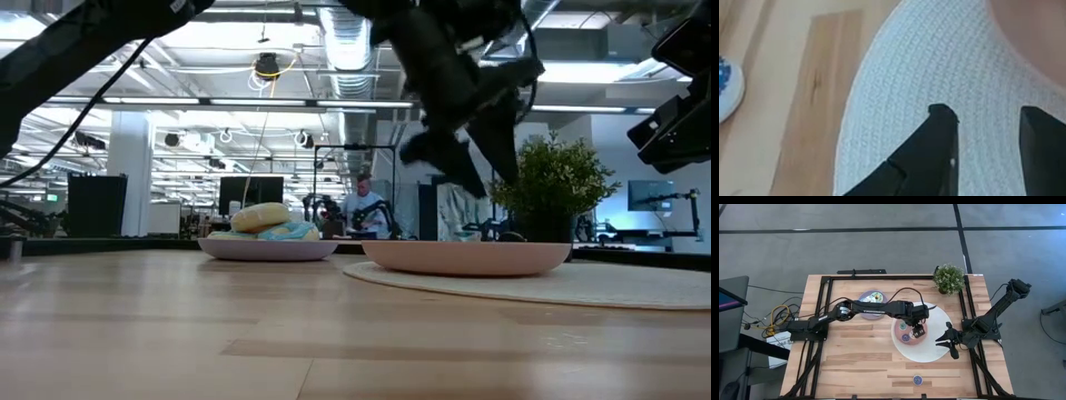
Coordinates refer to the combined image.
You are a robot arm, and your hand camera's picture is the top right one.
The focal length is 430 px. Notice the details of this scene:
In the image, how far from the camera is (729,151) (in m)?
0.258

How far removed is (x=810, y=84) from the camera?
268mm

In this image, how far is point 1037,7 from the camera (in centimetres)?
23.8

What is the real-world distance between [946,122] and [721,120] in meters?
0.202

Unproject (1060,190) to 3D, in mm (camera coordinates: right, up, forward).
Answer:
(30, -16, 76)

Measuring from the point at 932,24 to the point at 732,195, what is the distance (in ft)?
0.475

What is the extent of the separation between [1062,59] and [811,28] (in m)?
0.167

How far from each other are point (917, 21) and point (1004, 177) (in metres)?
0.115

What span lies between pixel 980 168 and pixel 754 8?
212mm

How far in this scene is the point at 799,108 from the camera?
10.26 inches

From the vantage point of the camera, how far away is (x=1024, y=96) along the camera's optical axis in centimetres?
21.9

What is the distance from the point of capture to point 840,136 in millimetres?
238

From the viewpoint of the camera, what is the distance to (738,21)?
322 mm

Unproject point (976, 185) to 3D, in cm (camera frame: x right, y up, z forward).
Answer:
(3.9, -4.0, 20.1)

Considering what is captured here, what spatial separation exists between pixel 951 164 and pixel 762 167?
0.187m

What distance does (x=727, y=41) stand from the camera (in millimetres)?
312

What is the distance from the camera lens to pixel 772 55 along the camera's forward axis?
0.291 metres

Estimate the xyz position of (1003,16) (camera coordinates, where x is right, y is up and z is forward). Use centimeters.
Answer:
(6.0, 4.4, 22.4)
